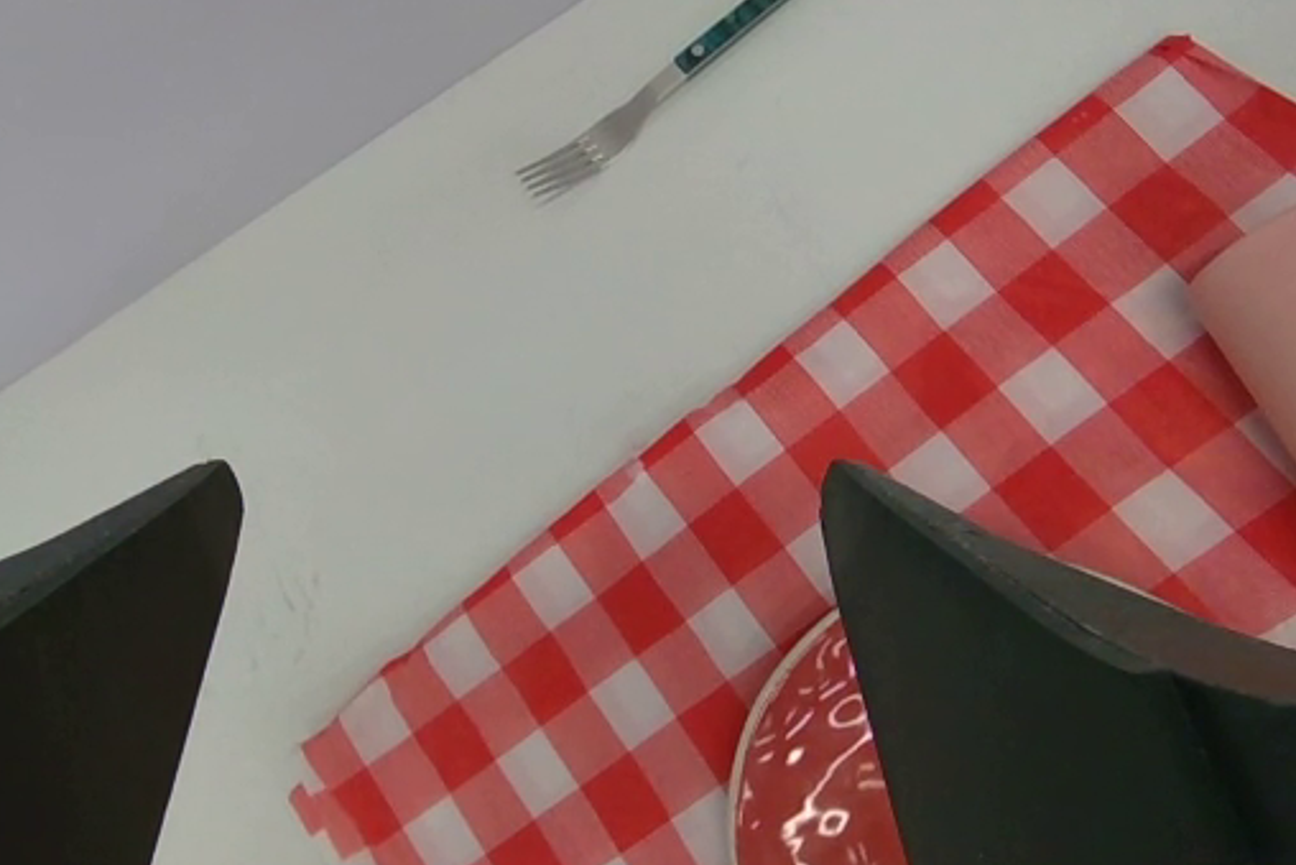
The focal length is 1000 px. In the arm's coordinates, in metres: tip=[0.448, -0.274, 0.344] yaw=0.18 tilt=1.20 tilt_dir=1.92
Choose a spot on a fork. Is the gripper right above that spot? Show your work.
Fork: pixel (697, 52)
Where the gripper would land: (825, 598)
Offset right in the image ≈ -0.042 m
Offset up in the image ≈ 0.274 m
Image right, in the arm's axes = (cos(yaw), sin(yaw)) = (cos(0.18), sin(0.18)) = (0.984, 0.179)
Image up, in the arm's axes = (-sin(yaw), cos(yaw)) = (-0.179, 0.984)
Move = offset right × image right + offset up × image up = -0.042 × (0.984, 0.179) + 0.274 × (-0.179, 0.984) = (-0.090, 0.262) m
Target = tip + move = (0.448, -0.274) + (-0.090, 0.262) = (0.358, -0.012) m
Distance to move = √((-0.090)² + 0.262²) = 0.277 m
Lined up (within 0.02 m)? 0.277 ≥ 0.02, so no
